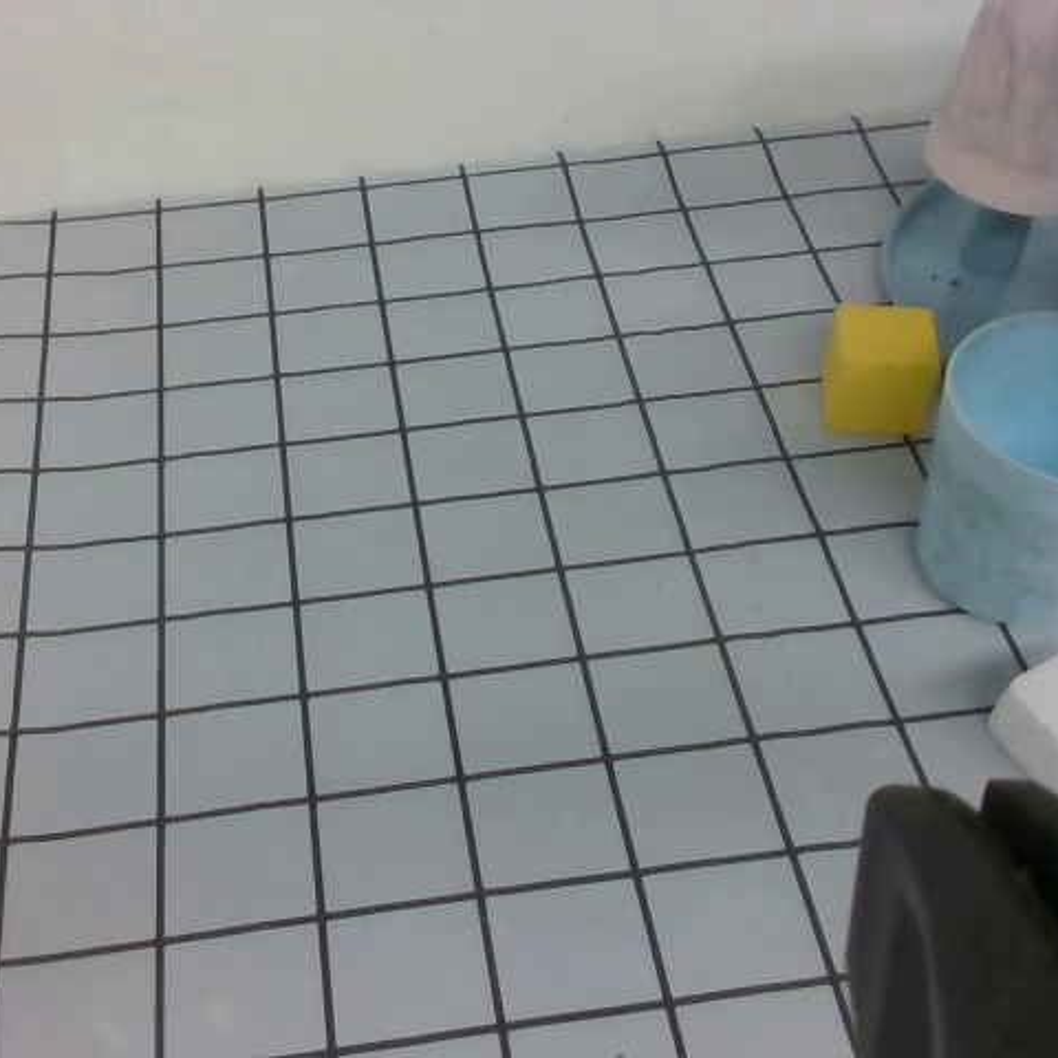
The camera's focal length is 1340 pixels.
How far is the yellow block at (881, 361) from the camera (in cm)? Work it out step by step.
Actual size ~ 5.2 cm
Endpoints: (881, 307), (881, 433)
Size in pixels = 433 - 307 = 126 px
Depth = focal length * actual size / size in pixels = 1340 * 5.2 / 126 = 55.3 cm
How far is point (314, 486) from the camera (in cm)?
55.5
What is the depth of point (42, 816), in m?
0.45
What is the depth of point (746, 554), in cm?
52.4
